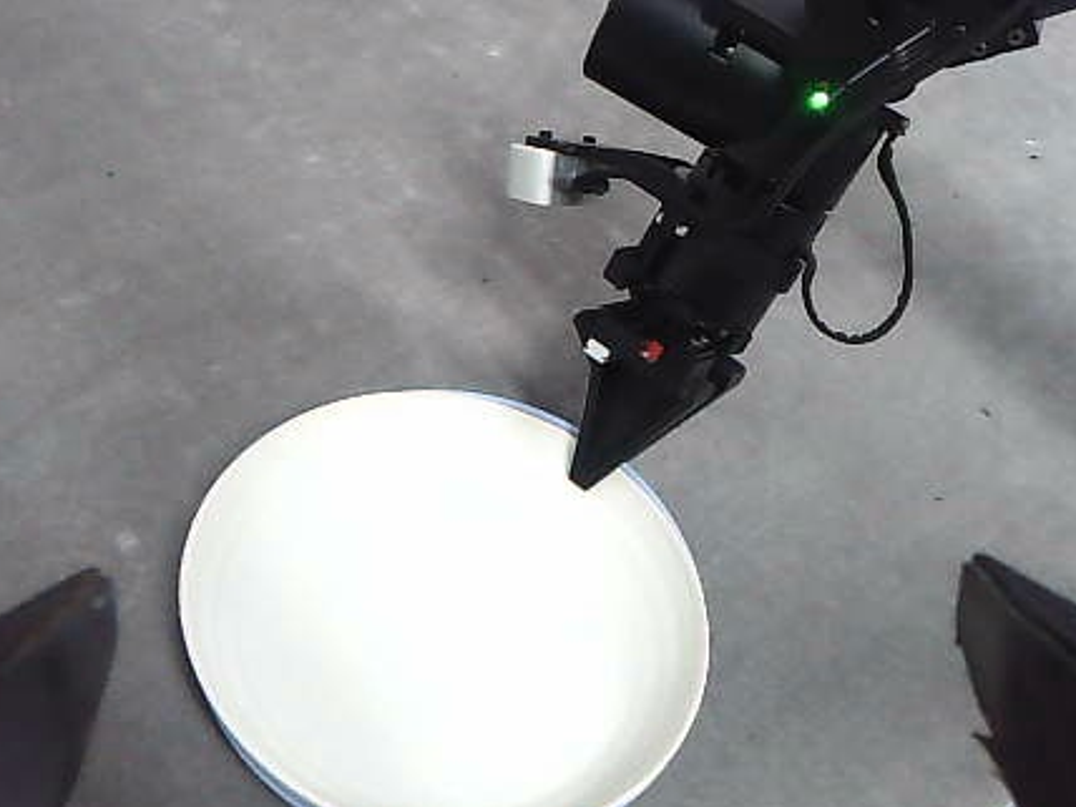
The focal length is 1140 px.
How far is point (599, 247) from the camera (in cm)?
63.3
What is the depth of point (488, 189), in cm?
64.9
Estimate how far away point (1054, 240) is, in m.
0.719
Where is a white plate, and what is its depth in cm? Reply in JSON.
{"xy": [448, 644], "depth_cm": 45.5}
